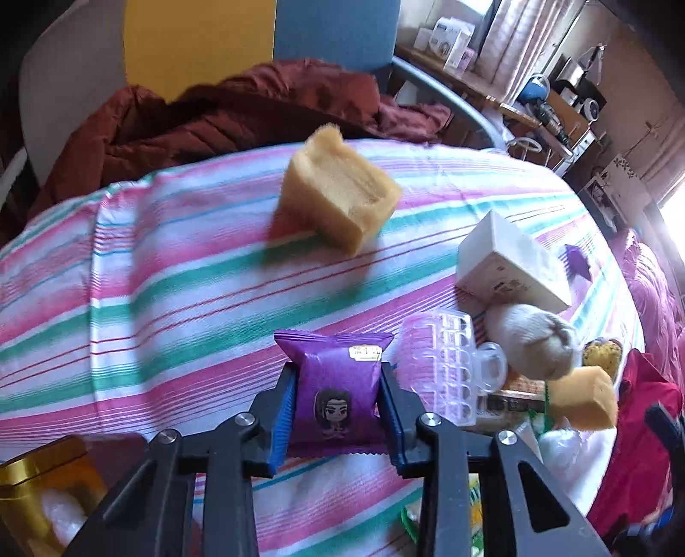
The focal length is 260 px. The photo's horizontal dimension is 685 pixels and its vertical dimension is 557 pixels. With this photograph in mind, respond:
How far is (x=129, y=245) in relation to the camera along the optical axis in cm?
15.7

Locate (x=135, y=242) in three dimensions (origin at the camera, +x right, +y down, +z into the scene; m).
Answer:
(-0.155, -0.044, 0.157)

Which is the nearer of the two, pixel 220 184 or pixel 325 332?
pixel 325 332

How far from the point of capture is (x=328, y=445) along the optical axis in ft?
0.317

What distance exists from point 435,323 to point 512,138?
1.134m

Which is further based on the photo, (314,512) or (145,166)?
(145,166)

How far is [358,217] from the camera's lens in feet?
0.498

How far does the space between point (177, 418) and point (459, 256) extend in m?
0.237

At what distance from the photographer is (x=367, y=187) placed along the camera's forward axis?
0.159m

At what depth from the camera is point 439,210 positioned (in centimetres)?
22.9

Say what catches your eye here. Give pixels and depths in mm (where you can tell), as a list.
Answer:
- clear tray (441, 364)
- desk (171, 256): 152 mm
- purple snack packet (338, 385): 101 mm

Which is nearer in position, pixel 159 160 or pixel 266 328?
pixel 266 328

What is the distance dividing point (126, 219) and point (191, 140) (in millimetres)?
130

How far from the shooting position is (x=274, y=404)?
8.4cm

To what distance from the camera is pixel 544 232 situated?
278mm

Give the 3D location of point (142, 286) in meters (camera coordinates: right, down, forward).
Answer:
(-0.131, -0.009, 0.143)

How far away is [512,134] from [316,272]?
1.190 metres

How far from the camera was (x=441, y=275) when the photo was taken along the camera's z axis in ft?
0.642
